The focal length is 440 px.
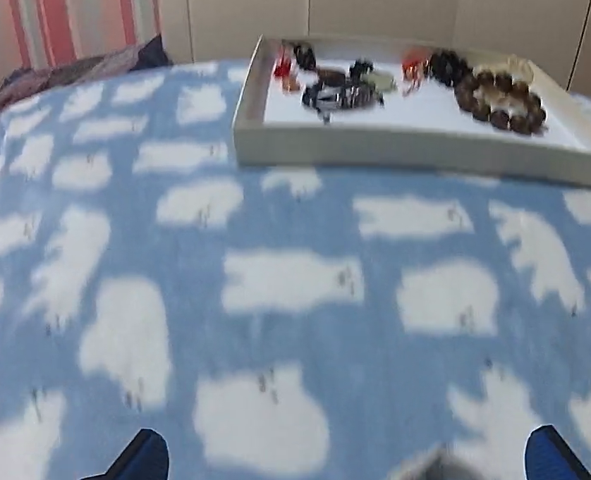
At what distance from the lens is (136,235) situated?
0.26 meters

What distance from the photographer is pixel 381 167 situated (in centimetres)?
31.6

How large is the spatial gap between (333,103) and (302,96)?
3.1 cm

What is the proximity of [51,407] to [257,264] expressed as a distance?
0.14 metres

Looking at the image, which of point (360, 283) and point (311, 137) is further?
point (311, 137)

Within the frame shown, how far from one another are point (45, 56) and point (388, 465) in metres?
2.10

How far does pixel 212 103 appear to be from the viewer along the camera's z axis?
0.41 m

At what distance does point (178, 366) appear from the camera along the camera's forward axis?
7.65 inches

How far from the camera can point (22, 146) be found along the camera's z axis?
1.220ft

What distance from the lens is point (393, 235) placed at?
26.0 centimetres

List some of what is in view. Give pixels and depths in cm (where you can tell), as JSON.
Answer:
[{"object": "shallow white rectangular tray", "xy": [415, 162], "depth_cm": 30.9}, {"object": "brown wooden bead bracelet", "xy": [498, 97]}]

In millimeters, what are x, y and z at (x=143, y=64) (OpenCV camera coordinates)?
(-430, -503, 1106)

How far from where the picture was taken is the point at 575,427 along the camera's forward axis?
0.16 metres

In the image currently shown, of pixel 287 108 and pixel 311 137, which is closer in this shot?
pixel 311 137

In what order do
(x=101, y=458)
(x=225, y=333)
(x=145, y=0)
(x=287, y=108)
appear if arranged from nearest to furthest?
(x=101, y=458)
(x=225, y=333)
(x=287, y=108)
(x=145, y=0)

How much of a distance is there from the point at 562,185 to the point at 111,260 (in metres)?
0.34

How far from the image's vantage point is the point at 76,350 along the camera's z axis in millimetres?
200

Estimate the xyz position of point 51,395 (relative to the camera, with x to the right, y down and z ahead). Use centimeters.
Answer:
(-12.3, 7.0, 18.1)
